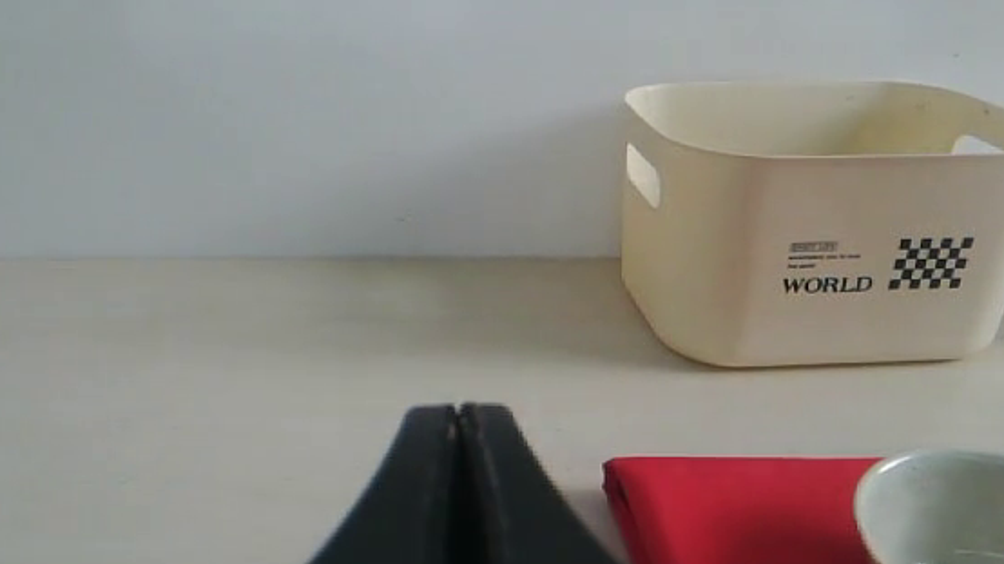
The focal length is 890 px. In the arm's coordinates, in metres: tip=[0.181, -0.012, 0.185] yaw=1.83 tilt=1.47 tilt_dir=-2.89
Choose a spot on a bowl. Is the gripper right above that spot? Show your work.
Bowl: pixel (952, 563)
Where the gripper would land: below the image
Error right in the image ≈ 0.193 m
Error up in the image ≈ 0.158 m
Image right, in the arm's axes = (cos(yaw), sin(yaw)) = (cos(1.83), sin(1.83)) = (-0.256, 0.967)
Image up, in the arm's axes = (-sin(yaw), cos(yaw)) = (-0.967, -0.256)
Move = error right × image right + error up × image up = 0.193 × (-0.256, 0.967) + 0.158 × (-0.967, -0.256) = (-0.202, 0.146) m
Target = tip + move = (0.181, -0.012) + (-0.202, 0.146) = (-0.021, 0.134) m
Length of the move = √((-0.202)² + 0.146²) = 0.249 m
Lined up (within 0.02 m)? 0.249 ≥ 0.02, so no
